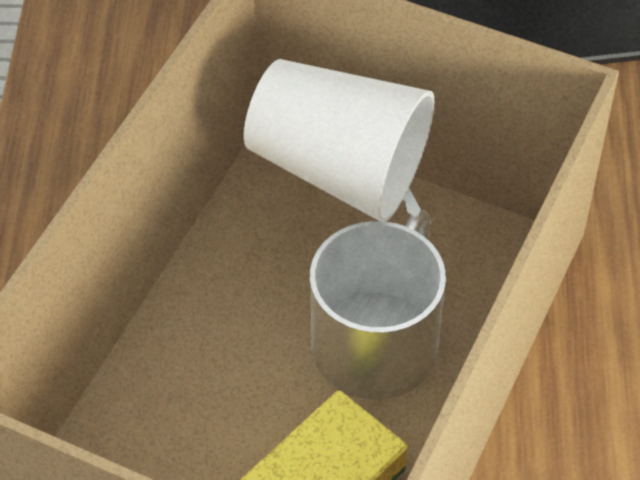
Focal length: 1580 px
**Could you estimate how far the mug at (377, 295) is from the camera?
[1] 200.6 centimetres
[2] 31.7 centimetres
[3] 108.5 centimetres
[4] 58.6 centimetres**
[3] 108.5 centimetres

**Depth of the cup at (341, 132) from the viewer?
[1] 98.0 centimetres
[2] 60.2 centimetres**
[1] 98.0 centimetres

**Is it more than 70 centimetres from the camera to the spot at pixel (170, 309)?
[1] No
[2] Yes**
[2] Yes

